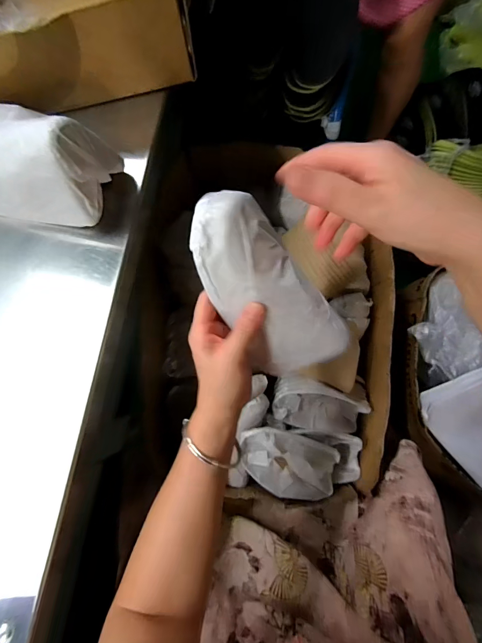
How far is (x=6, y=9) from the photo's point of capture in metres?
0.420

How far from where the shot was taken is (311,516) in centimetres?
62.8

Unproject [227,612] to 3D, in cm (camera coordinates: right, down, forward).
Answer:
(-2.0, 42.9, 50.0)

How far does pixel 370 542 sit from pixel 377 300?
401 millimetres

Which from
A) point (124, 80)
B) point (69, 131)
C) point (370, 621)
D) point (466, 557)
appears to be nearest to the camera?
point (69, 131)

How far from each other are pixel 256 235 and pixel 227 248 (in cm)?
3.1

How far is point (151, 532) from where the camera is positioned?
31.9cm

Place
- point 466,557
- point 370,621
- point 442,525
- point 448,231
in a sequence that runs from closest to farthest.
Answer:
point 448,231 < point 370,621 < point 442,525 < point 466,557

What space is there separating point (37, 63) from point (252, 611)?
762 mm

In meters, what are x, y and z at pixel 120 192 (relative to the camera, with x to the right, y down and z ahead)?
(-0.143, -0.154, 0.403)

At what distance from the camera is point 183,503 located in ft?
1.051

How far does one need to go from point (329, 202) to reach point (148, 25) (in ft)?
0.902

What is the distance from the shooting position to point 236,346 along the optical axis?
31.6 centimetres

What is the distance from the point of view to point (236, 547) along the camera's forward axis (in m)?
0.584

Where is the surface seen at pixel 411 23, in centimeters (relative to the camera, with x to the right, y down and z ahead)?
(36.5, -63.6, 72.3)

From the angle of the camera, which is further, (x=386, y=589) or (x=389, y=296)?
(x=389, y=296)

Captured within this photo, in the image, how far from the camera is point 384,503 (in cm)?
53.6

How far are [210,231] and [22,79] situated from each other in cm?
26.7

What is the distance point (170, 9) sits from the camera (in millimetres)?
315

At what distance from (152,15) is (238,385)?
0.353 metres

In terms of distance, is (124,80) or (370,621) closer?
(124,80)

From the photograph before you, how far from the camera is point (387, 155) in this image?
20.6 cm

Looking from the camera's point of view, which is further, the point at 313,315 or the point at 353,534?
the point at 353,534
